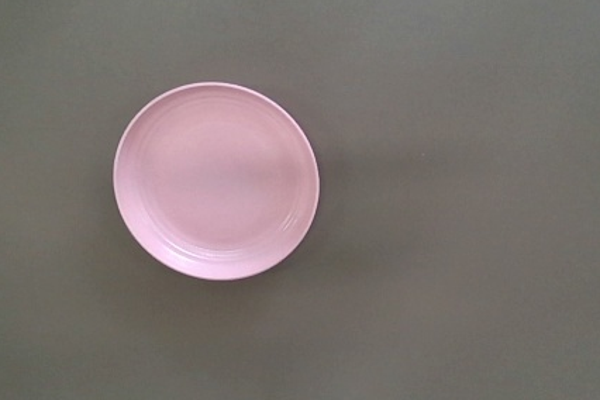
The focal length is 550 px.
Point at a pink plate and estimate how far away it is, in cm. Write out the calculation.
Location: (216, 169)
Endpoints: (114, 181), (319, 181)
Apparent size = 319 - 114 = 205 px
Actual size ≈ 19.8 cm
Depth = focal length * actual size / apparent size = 550 * 19.8 / 205 = 53.1 cm
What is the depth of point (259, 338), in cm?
61.0
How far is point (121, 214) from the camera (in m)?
0.533
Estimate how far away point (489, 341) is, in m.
0.613
